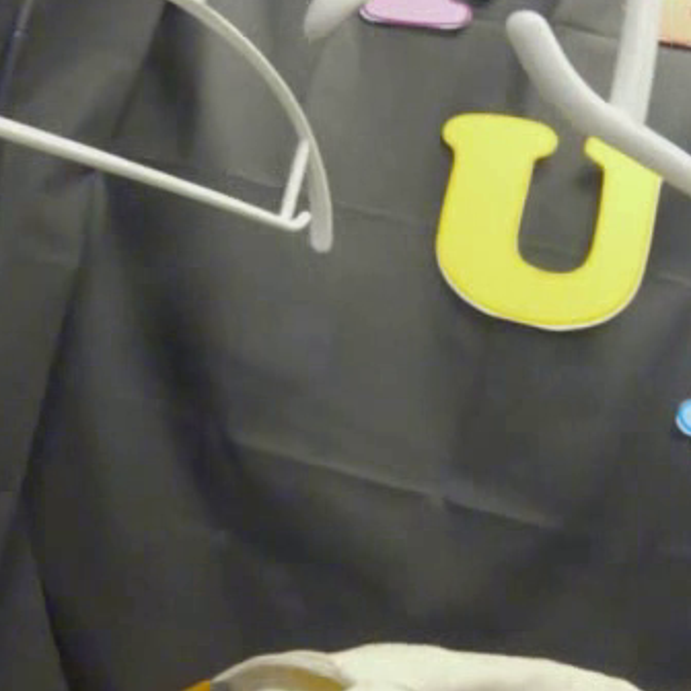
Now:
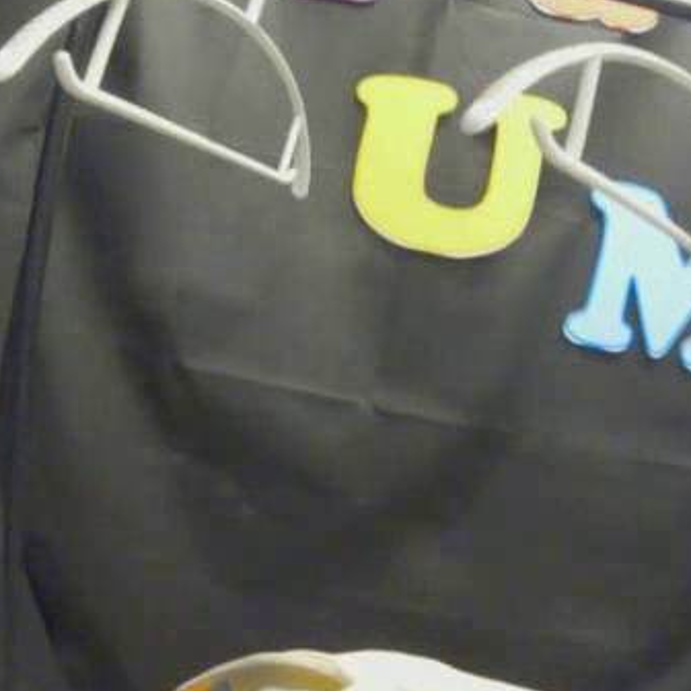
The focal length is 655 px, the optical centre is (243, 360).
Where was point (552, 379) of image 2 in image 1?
[657, 477]
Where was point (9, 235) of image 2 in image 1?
[56, 282]
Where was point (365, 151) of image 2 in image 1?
[450, 202]
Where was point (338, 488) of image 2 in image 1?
[393, 590]
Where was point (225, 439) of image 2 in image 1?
[271, 524]
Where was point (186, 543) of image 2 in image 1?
[219, 632]
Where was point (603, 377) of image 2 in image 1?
out of view
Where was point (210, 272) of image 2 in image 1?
[269, 335]
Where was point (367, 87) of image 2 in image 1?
[454, 128]
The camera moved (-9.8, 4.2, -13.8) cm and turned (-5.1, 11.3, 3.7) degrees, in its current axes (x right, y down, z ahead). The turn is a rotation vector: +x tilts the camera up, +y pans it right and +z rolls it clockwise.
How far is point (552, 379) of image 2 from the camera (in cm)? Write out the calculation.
Match in image 1: (657, 477)
Lens distortion: too large to triangulate
Estimated depth ≈ 96.9 cm
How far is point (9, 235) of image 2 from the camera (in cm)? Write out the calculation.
Match in image 1: (56, 282)
Lens distortion: too large to triangulate
Estimated depth ≈ 104.6 cm
